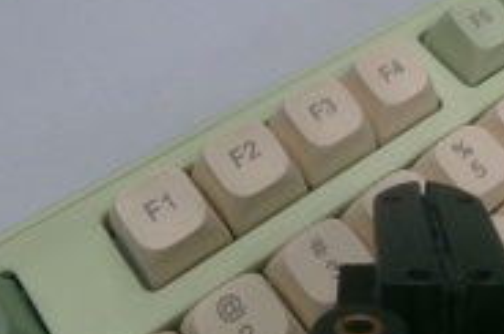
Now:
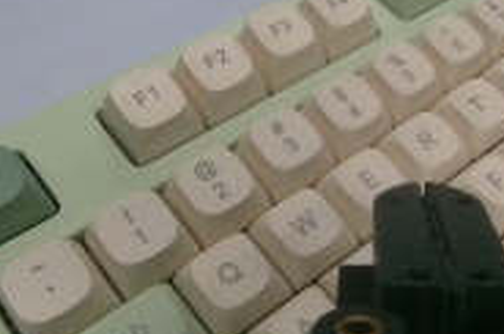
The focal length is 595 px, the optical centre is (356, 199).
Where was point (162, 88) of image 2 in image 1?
[179, 196]
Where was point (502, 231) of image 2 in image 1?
out of view
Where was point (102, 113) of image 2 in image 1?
[109, 220]
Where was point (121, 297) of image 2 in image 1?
out of view
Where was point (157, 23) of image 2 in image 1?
[181, 72]
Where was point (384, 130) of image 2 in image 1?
hidden
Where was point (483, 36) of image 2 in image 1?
out of view
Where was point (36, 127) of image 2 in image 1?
[31, 239]
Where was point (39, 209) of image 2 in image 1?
out of view
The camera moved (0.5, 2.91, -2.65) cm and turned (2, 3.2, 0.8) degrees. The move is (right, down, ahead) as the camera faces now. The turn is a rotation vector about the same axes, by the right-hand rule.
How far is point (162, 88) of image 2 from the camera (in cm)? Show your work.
In image 1: (179, 196)
Lens distortion: small
With the camera's turn undone = (179, 196) rotated by (-2, -3.2, -0.8) degrees = (142, 220)
Shift in y = 220 - 88 = 132 px
Pixels from centre = 220 - 199 = 21 px
Depth = (focal length * move down - pixels from centre * move ahead) / shift = (595 * 2.91 - 21 * (-2.65)) / 132 = (1731.45 - (-55.65)) / 132 = 1787.1 / 132 = 13.5 cm
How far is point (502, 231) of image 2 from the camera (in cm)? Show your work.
In image 1: out of view, so can't triangulate
Depth: about 13.6 cm
